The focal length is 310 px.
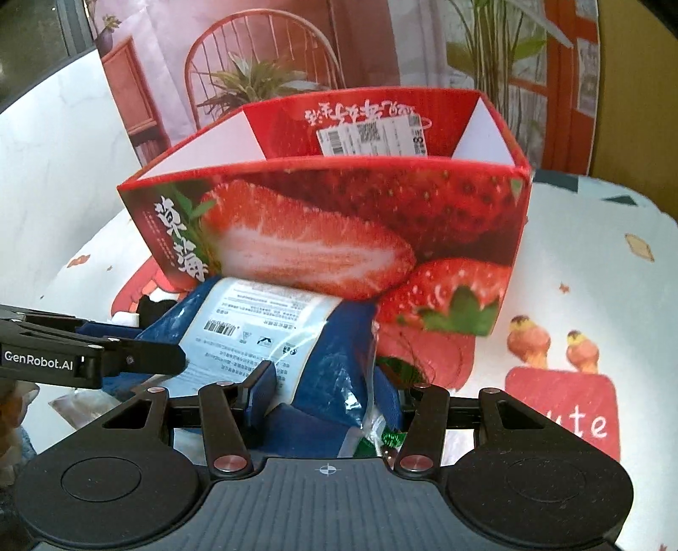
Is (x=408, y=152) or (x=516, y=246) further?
(x=408, y=152)

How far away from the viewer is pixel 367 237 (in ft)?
0.58

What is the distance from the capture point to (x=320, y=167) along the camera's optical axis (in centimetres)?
15.5

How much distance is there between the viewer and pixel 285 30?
0.45 m

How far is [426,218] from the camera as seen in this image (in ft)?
0.51

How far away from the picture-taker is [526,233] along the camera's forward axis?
10.76 inches

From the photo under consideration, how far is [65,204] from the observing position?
0.85 metres

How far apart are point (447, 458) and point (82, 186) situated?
1294 millimetres

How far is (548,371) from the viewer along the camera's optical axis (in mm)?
172

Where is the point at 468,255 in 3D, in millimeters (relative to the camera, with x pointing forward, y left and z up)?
(162, -79, 22)

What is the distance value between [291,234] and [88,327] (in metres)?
0.16

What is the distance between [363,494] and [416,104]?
0.35m

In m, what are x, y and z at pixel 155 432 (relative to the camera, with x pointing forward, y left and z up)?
(0.062, 0.040, -0.032)

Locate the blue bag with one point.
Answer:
(297, 339)

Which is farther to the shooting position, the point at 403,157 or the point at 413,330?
the point at 413,330

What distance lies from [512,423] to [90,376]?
184 millimetres

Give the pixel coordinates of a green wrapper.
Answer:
(388, 439)

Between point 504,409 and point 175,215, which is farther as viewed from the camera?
point 175,215

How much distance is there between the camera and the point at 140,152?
819 mm
